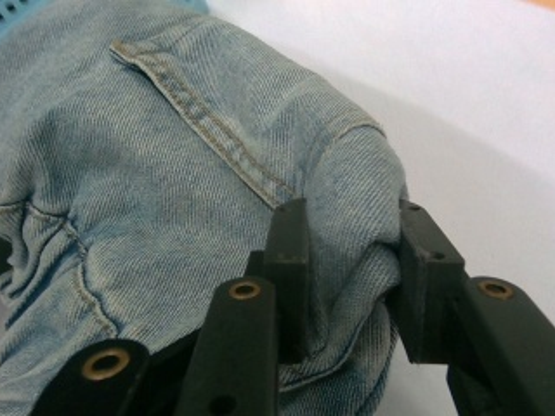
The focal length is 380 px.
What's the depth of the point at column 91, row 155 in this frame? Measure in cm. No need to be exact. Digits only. 15
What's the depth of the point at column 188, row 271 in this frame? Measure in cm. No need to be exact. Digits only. 12
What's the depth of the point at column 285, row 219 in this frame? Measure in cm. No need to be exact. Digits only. 9
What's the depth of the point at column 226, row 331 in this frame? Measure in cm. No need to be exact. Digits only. 6
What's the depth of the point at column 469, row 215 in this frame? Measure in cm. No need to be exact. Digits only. 19
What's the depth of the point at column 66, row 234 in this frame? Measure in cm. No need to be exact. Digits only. 15
